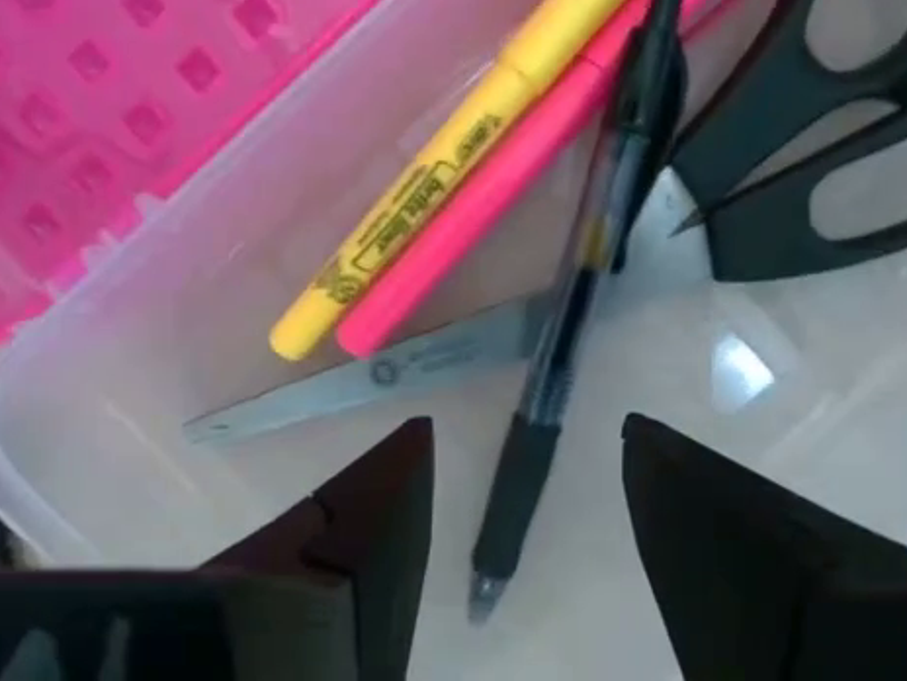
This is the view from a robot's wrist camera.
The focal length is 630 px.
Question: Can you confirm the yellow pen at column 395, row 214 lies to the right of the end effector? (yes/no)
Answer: no

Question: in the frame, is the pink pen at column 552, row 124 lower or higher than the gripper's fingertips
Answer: higher

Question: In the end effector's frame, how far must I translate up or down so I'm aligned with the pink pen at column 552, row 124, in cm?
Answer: up 5.1 cm

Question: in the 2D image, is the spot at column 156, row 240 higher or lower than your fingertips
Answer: higher

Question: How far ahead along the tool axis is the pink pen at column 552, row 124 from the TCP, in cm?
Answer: 2.2 cm

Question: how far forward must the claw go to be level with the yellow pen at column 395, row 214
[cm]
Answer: 1.8 cm

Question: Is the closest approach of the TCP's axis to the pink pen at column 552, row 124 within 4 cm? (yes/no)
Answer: no

